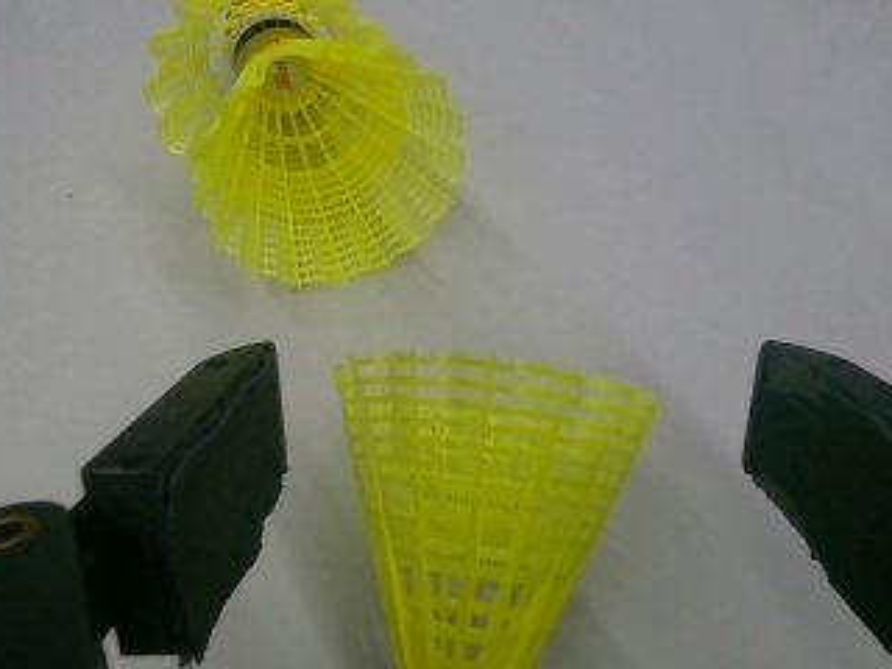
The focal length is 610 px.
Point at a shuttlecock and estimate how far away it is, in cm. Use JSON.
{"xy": [313, 126], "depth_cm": 18.1}
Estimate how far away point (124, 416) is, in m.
0.142
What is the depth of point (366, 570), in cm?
13.1
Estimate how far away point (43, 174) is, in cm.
17.4
